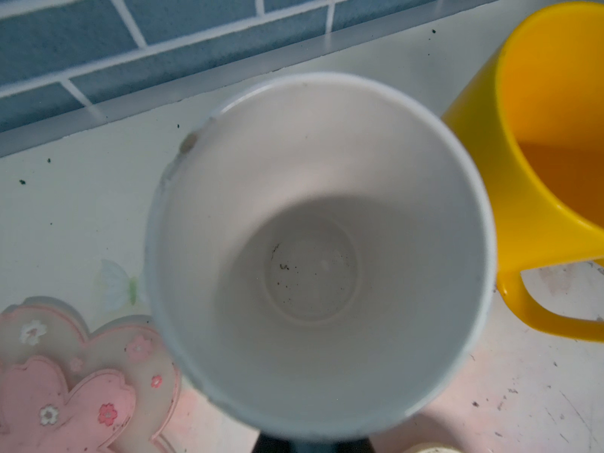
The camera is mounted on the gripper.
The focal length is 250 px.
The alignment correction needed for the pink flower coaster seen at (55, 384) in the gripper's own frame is 14.4 cm left and 4.2 cm down.
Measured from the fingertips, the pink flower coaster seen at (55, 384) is 15.4 cm away.
